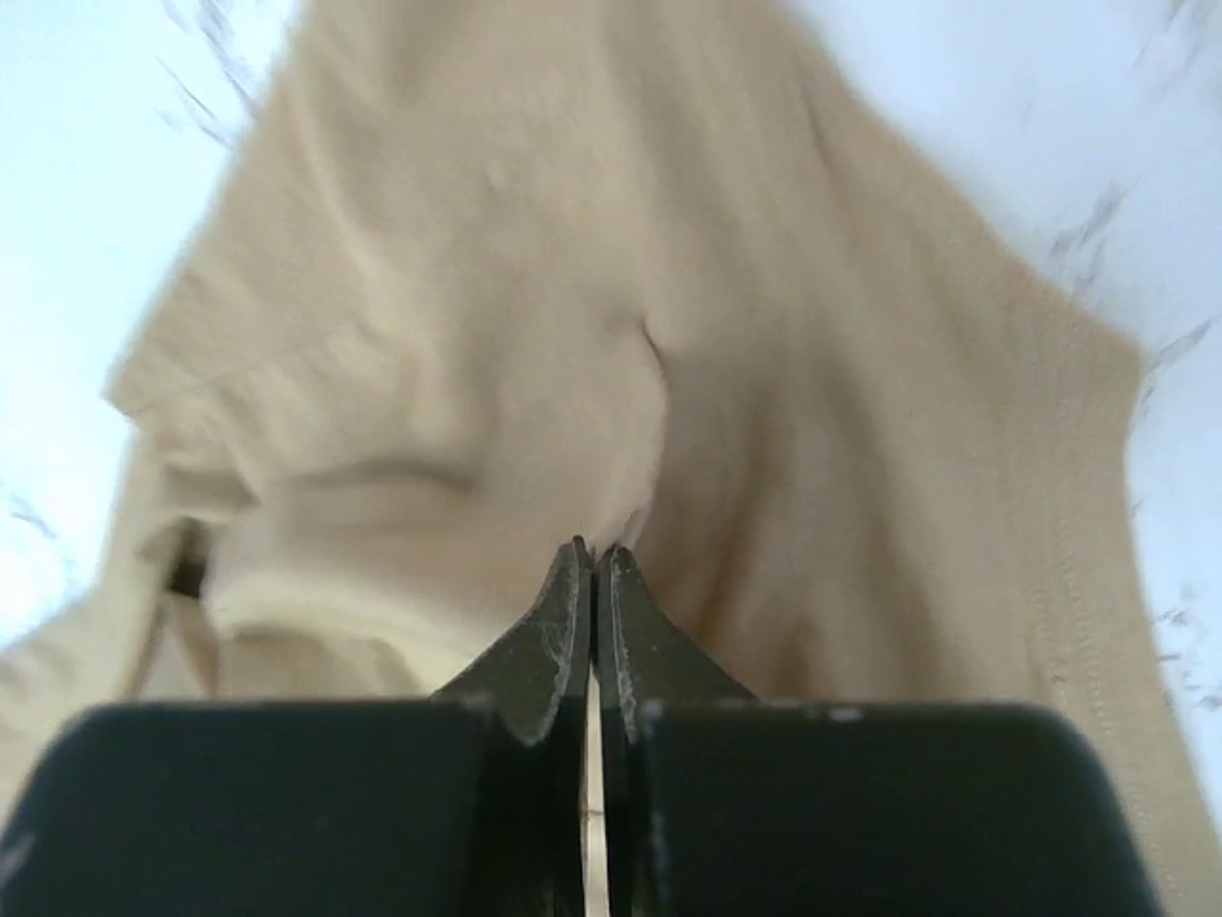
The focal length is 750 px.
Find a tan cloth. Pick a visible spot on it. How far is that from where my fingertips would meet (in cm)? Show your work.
Where the fingertips would meet: pixel (597, 565), depth: about 14.9 cm
Tan cloth: pixel (545, 272), depth: about 19.9 cm
Ahead = object depth - fingertip depth = 19.9 - 14.9 = 5.0 cm
Right of the fingertips: about -1.5 cm
Down from the fingertips: about -7.1 cm
Total distance = sqrt(ahead^2 + right^2 + down^2) = sqrt(5.0^2 + (-1.5)^2 + (-7.1)^2) = 8.8 cm
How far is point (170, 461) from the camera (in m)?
0.239
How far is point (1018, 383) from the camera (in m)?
0.176
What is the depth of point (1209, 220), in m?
0.158
